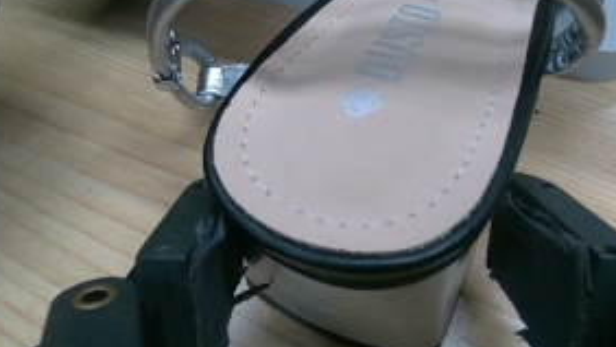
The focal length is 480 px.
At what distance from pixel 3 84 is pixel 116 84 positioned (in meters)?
0.045

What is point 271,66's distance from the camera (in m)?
0.080

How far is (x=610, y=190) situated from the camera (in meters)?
0.126

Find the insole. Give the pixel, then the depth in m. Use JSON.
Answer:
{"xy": [378, 114], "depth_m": 0.071}

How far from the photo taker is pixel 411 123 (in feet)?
0.228

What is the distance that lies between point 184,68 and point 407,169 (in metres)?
0.124

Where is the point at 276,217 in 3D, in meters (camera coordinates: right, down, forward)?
(-0.004, 0.006, 0.062)

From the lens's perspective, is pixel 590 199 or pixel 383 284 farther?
pixel 590 199

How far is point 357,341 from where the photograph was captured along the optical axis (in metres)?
0.105

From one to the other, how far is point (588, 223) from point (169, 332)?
64mm

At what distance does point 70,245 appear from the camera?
135 millimetres

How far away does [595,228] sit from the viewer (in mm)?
69

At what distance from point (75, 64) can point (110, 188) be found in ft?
0.209

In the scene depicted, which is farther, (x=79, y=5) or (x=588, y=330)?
(x=79, y=5)

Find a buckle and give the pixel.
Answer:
(193, 81)

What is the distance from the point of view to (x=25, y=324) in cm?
12.3

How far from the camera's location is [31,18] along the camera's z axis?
20.1cm

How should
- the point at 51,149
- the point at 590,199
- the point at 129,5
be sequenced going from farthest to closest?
1. the point at 129,5
2. the point at 51,149
3. the point at 590,199

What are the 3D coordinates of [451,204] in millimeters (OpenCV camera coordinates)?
(19, 4, 61)
